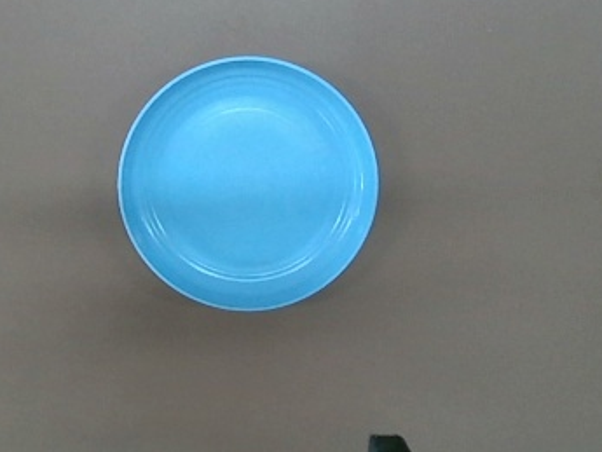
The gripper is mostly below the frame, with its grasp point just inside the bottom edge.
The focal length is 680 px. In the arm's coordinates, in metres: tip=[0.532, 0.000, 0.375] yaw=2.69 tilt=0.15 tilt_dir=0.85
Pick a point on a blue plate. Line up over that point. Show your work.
Blue plate: pixel (248, 168)
Going straight down, the gripper lands at: (218, 163)
Offset right in the image ≈ 0.023 m
Offset up in the image ≈ -0.004 m
Image right, in the arm's axes = (cos(yaw), sin(yaw)) = (cos(2.69), sin(2.69)) = (-0.900, 0.436)
Image up, in the arm's axes = (-sin(yaw), cos(yaw)) = (-0.436, -0.900)
Move = offset right * image right + offset up * image up = 0.023 * (-0.900, 0.436) + (-0.004) * (-0.436, -0.900) = (-0.019, 0.014) m
Goal = tip + move = (0.532, 0.000) + (-0.019, 0.014) = (0.513, 0.014) m
Distance to move = sqrt((-0.019)^2 + 0.014^2) = 0.024 m
Lined up before moving (within 0.02 m)? 0.024 >= 0.02, so no
